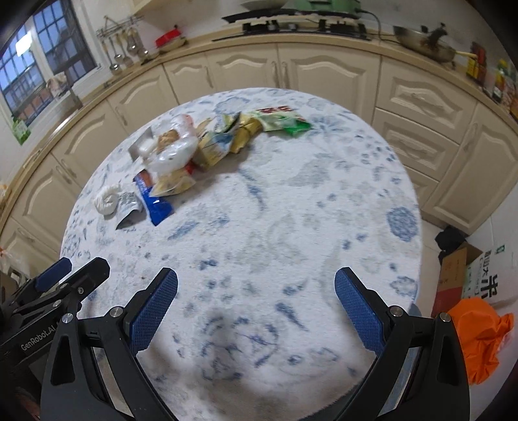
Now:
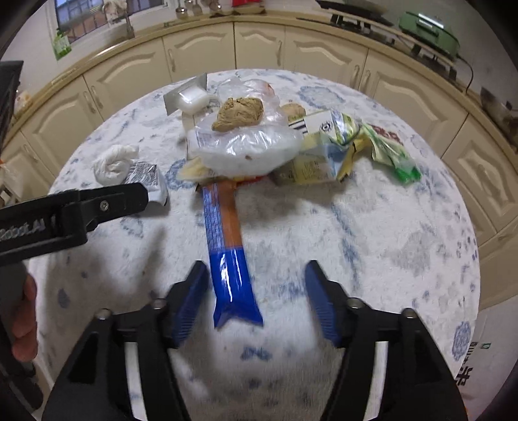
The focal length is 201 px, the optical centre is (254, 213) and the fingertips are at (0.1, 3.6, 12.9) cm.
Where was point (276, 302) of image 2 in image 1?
[212, 230]
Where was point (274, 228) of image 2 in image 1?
[205, 194]
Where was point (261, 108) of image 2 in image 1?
[177, 133]
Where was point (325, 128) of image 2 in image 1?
[216, 127]
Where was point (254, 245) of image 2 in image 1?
[195, 207]
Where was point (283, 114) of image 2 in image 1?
[192, 131]
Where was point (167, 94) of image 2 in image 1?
[129, 149]
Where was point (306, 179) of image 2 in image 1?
[213, 160]
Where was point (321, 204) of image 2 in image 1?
[231, 172]
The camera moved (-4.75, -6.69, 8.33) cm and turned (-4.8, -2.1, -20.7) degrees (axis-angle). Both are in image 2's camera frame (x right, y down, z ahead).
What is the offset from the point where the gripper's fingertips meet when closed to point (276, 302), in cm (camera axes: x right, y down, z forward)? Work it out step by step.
In image 1: (212, 230)
Lens distortion: small
Without the rotation = (212, 230) rotated by (4.8, 2.1, 20.7) degrees = (219, 199)
Shift in y = 199 - 302 = -103 px
Pixels from centre = 199 - 213 = -14 px
Depth = (focal length * move down - pixels from centre * move ahead) / shift = (201 * (-6.69) - (-14) * 8.33) / (-103) = (-1344.69 - (-116.62)) / (-103) = -1228.07 / (-103) = 11.9 cm
Right of the camera ~ 1.4 cm
Down from the camera ~ 5.7 cm
From the fingertips = (right, down, depth) - fingertips = (1.4, 5.7, 11.9) - (0.1, 3.6, 12.9) = (1.3, 2.1, -1.0) cm
Would closing now pinch that exact spot? maybe
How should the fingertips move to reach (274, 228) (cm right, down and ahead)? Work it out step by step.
In image 1: (205, 194)
Lens distortion: small
Without the rotation = (205, 194) rotated by (4.8, 2.1, 20.7) degrees = (225, 162)
Shift in y = 162 - 228 = -66 px
Pixels from centre = 162 - 213 = -51 px
Depth = (focal length * move down - pixels from centre * move ahead) / shift = (201 * (-6.69) - (-51) * 8.33) / (-66) = (-1344.69 - (-424.83)) / (-66) = -919.86 / (-66) = 13.9 cm
Right of the camera = (x - centre x) * depth / focal length = (274 - 254) * 13.9 / 201 = 1.4 cm
Down from the camera = (y - centre y) * depth / focal length = (228 - 213) * 13.9 / 201 = 1.0 cm
From the fingertips = (right, down, depth) - fingertips = (1.4, 1.0, 13.9) - (0.1, 3.6, 12.9) = (1.3, -2.6, 1.0) cm
Would closing now pinch that exact spot? no
